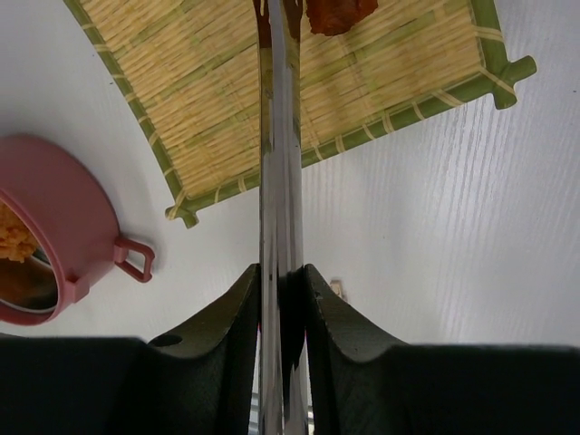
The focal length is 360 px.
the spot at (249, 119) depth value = 22 cm
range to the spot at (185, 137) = 24 cm
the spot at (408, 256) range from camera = 24 cm
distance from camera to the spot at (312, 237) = 26 cm
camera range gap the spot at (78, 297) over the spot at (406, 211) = 4 cm
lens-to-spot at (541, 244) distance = 22 cm
